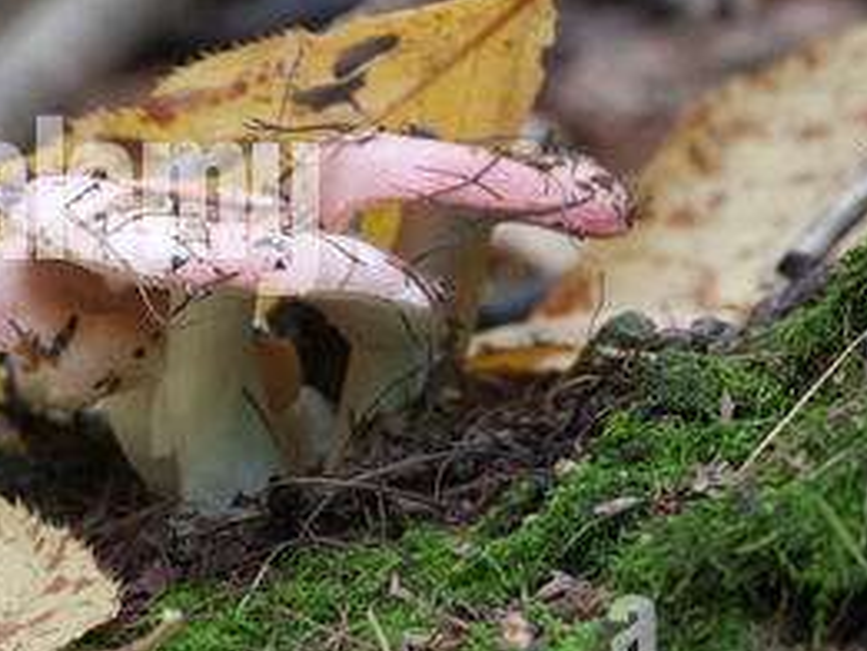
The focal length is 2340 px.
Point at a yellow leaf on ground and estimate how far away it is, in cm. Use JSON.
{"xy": [200, 107], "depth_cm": 30.6}
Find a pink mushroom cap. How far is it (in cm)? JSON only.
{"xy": [191, 240], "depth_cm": 25.2}
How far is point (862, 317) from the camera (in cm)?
26.3
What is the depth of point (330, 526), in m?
0.278
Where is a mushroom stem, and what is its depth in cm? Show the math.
Pixel: (214, 400)
Endpoints: (207, 293), (220, 506)
Size in the image = sqrt((220 - 207)^2 + (506 - 293)^2) = 213 px
Real size: about 2.6 cm
Distance from the camera = focal length * real size / size in the image = 2340 * 2.6 / 213 = 28.6 cm
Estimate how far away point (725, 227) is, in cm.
34.8
